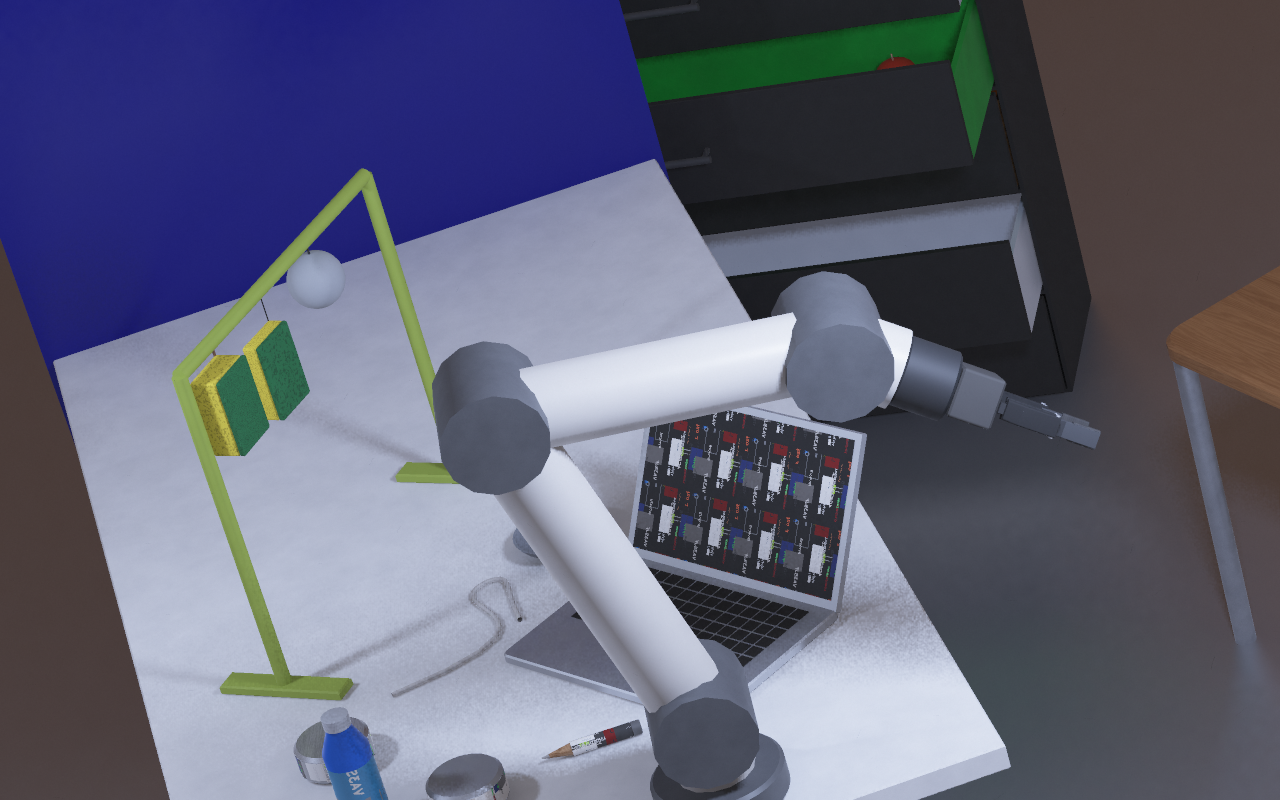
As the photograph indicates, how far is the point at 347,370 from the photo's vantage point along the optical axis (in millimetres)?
5800

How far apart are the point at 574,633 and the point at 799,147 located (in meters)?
1.32

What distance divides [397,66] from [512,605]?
3.392 feet

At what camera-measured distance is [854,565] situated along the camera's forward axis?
16.707 feet

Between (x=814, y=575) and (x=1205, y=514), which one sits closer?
(x=814, y=575)

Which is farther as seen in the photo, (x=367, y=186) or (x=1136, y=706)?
(x=1136, y=706)

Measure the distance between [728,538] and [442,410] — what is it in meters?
0.69

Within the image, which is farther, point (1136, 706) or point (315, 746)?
point (1136, 706)

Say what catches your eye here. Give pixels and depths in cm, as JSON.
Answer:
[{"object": "ball", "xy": [316, 279], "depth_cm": 517.4}, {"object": "marker", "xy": [598, 740], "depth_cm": 489.4}]

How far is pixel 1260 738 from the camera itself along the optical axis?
5.77 m

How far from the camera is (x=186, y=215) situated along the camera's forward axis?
19.643ft

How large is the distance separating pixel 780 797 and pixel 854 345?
1.663 feet

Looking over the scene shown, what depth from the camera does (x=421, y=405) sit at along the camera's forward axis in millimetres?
5670

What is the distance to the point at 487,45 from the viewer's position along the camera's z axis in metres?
5.98

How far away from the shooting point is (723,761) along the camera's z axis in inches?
184.09

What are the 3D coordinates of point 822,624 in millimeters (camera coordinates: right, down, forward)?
(198, 243, 4984)

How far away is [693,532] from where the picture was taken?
202.49 inches

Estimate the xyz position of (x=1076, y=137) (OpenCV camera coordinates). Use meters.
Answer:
(0.695, -0.418, 7.320)
